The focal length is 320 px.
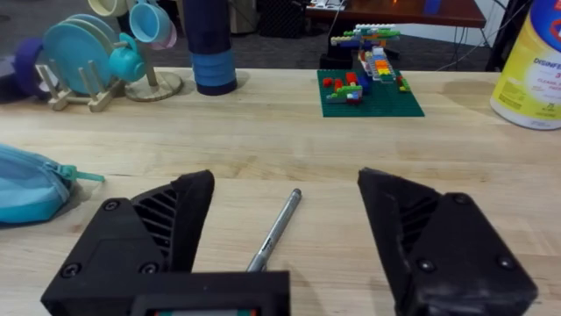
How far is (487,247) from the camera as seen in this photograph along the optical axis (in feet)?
0.37

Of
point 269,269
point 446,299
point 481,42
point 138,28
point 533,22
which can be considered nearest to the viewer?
point 446,299

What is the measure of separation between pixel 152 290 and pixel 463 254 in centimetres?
10.2

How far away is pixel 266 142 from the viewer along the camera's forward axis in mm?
460

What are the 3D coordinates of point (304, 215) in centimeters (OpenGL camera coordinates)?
(2.2, -7.0, -35.9)

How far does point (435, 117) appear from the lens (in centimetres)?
50.3

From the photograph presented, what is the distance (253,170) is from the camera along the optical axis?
16.35 inches

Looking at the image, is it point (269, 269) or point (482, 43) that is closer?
point (269, 269)

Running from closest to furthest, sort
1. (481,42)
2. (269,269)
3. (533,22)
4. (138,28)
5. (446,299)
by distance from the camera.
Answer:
(446,299)
(269,269)
(533,22)
(138,28)
(481,42)

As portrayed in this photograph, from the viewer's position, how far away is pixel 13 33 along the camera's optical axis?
315.4 centimetres

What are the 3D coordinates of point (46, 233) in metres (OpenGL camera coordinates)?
(-0.256, -0.087, -0.345)

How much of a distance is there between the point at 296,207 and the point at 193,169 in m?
0.15

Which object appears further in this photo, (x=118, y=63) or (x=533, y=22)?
(x=118, y=63)

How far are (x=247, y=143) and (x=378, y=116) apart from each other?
211 mm

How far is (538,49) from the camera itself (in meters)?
0.43

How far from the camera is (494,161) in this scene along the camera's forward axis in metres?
0.42

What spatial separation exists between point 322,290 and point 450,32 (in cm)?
299.9

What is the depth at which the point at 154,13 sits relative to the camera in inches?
18.62

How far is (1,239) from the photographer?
0.34 meters

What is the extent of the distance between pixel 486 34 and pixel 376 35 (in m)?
2.69

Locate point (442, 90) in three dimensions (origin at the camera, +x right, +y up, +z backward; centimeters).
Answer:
(27.9, 11.0, -56.7)

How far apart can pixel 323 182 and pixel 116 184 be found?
258 mm
